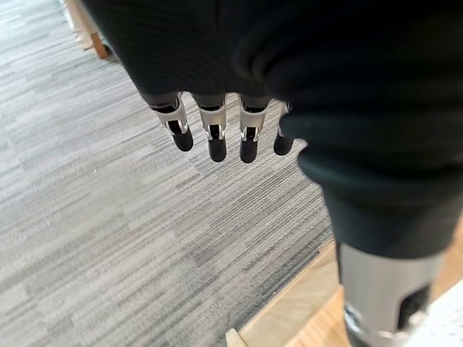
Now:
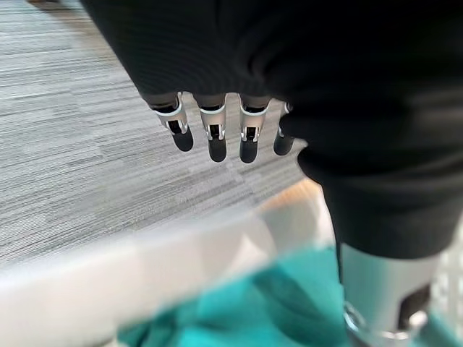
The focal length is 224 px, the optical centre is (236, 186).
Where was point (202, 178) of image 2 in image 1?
[290, 175]
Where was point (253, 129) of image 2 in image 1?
on the gripper
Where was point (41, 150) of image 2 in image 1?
[160, 178]
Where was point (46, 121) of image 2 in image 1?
[156, 154]
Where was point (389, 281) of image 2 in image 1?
on the gripper
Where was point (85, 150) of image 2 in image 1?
[191, 171]
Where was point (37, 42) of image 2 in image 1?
[126, 90]
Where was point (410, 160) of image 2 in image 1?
on the gripper
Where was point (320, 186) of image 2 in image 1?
on the gripper
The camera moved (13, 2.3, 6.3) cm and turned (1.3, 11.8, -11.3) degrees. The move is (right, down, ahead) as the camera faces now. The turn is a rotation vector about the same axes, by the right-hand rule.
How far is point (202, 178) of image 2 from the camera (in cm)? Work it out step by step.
In image 1: (290, 175)
Lens distortion: small
With the camera's turn undone = (290, 175) rotated by (-1.3, -11.8, 11.3) degrees = (244, 186)
Parallax in x = 244 - 202 = 42 px
Pixels from centre = 244 - 236 = 8 px
Depth = (focal length × move right - pixels from centre × move ahead) / parallax = (224 × 13 - 8 × 6.3) / 42 = (2912 - 50.4) / 42 = 2861.6 / 42 = 68.1 cm
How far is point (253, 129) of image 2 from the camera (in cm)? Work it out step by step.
In image 1: it moves with the camera, so can't triangulate
Depth by eye ≈ 15.9 cm
